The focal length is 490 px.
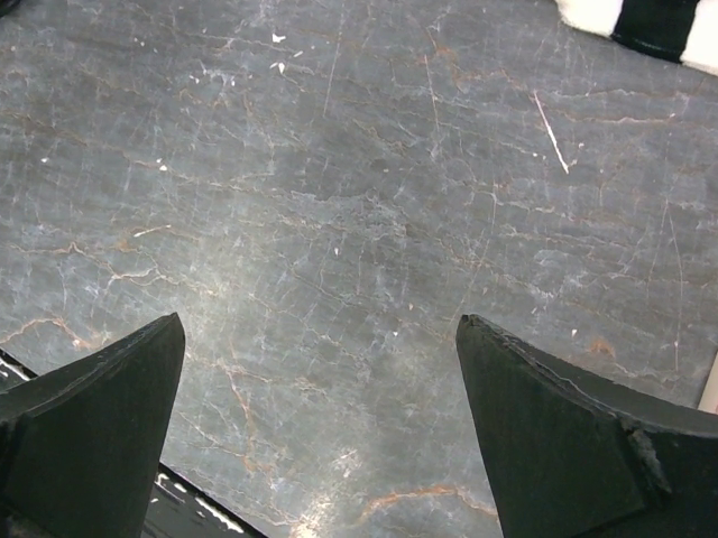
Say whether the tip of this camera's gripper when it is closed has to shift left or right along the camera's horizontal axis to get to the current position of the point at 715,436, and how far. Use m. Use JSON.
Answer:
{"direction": "right", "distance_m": 0.053}

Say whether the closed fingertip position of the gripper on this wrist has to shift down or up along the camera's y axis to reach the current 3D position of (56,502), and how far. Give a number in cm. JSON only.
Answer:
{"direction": "down", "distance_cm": 2.1}

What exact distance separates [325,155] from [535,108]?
167 millimetres

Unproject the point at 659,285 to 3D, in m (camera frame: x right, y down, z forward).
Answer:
(0.223, 0.012, 0.376)

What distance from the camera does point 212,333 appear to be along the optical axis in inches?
15.33

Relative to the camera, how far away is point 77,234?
398 millimetres

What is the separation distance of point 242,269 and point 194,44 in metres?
0.196

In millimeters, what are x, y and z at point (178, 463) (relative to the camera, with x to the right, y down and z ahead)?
(-148, 160, 387)

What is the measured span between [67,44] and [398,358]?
392 millimetres

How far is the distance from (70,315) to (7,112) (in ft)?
0.626

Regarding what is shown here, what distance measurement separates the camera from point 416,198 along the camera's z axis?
0.386m

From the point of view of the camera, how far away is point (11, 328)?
39.8 cm

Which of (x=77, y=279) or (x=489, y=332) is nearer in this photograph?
(x=489, y=332)

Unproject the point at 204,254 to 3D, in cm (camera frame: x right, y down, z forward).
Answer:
(-12.8, -1.2, 39.2)

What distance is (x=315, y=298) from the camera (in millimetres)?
387

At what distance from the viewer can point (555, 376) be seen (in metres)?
0.097

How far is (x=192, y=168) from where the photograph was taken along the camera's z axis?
39.6 centimetres

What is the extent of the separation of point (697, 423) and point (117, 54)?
467 mm

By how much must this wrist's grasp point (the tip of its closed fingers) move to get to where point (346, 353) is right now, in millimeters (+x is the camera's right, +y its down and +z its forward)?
(2, 50, 235)

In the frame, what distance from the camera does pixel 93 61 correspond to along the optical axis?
40.4 cm

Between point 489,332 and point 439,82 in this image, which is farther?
point 439,82

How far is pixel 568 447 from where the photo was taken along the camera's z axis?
0.085 metres

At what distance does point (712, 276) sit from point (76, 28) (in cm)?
55.3

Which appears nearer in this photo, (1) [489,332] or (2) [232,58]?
(1) [489,332]

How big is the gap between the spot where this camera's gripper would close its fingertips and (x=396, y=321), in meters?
0.239
